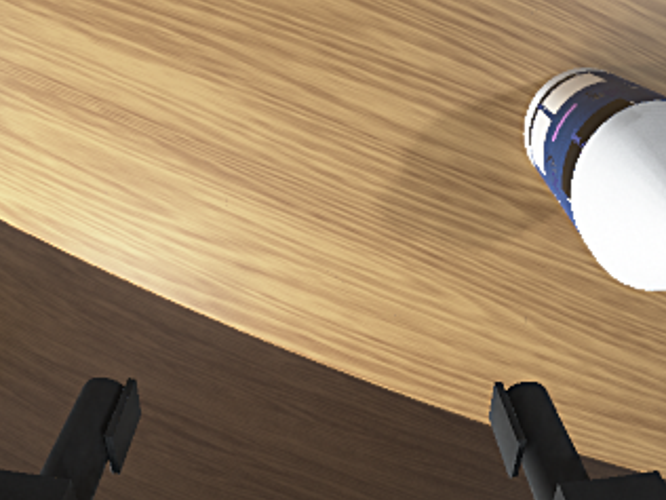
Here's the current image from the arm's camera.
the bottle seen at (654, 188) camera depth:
19.6 cm
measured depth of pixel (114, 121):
37.5 cm
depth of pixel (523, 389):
16.0 cm
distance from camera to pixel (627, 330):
38.6 cm
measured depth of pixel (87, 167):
38.8 cm
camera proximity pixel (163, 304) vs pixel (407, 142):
pixel (407, 142)
